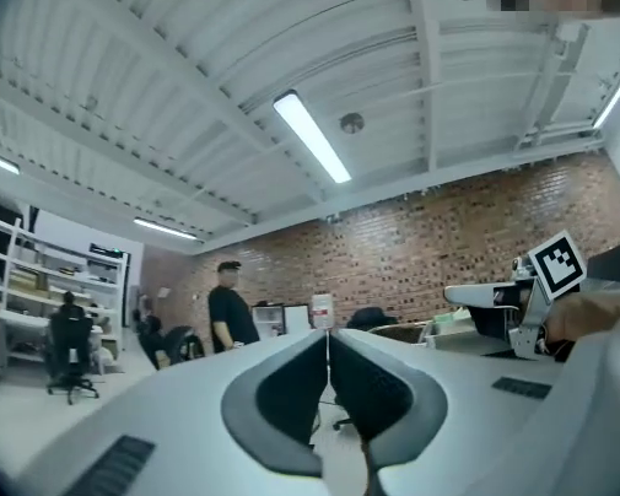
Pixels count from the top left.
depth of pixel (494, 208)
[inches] ~78.4 in
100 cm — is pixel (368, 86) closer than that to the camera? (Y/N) N
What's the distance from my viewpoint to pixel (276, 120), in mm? ~2365 mm
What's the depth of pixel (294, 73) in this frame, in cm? ~169.8 cm
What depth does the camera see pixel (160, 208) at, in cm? ~411.5 cm
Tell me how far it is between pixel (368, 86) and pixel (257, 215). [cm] ~377.9 cm
